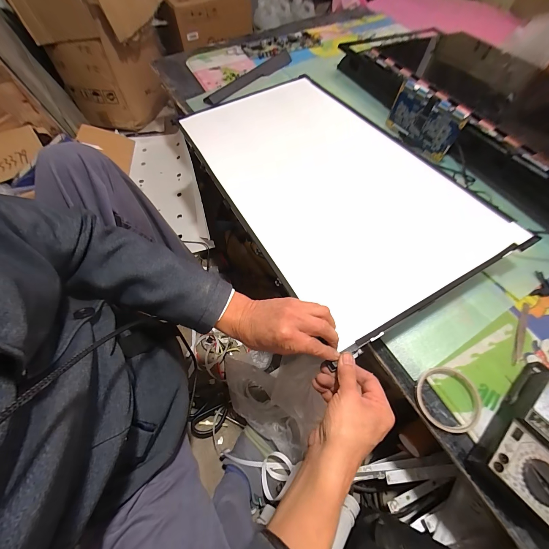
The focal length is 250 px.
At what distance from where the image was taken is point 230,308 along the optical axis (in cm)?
34.9

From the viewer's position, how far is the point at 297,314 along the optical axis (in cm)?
31.8

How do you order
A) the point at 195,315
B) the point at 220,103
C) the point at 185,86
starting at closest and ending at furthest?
the point at 195,315
the point at 220,103
the point at 185,86

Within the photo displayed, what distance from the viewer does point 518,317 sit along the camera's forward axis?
442 mm

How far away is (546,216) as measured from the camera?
532 mm

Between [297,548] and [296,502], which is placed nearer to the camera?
[297,548]

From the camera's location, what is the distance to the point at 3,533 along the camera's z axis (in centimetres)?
14.4

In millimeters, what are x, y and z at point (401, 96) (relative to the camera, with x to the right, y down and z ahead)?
(323, -452, 650)

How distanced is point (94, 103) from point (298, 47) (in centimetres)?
83.1

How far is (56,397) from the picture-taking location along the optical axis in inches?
8.34

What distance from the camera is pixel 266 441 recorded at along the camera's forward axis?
20.83 inches

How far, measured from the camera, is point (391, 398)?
596 mm

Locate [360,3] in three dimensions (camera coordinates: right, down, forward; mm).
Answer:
(425, -1348, 1267)

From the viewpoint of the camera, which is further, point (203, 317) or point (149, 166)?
point (149, 166)

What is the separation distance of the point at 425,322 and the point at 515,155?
1.396 feet

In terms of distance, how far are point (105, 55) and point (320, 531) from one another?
1.336 meters

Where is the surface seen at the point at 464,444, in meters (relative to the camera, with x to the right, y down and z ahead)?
(0.269, 0.241, 0.362)

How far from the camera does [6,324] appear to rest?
17.2 centimetres

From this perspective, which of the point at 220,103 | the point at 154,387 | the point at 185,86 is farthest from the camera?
the point at 185,86

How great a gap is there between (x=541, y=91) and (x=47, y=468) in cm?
149.0

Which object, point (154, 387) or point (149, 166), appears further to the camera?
point (149, 166)

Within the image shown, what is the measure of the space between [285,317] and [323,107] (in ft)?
2.197

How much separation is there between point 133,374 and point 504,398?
1.749ft
